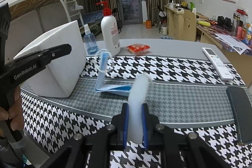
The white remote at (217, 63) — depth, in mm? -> About 277 mm
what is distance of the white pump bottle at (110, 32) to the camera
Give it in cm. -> About 32.1 cm
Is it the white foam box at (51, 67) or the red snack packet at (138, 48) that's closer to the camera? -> The white foam box
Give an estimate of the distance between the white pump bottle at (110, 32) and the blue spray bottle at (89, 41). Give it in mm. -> About 118 mm
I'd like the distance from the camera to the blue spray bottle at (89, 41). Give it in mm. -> About 383 mm
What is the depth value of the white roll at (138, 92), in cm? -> About 13.4 cm
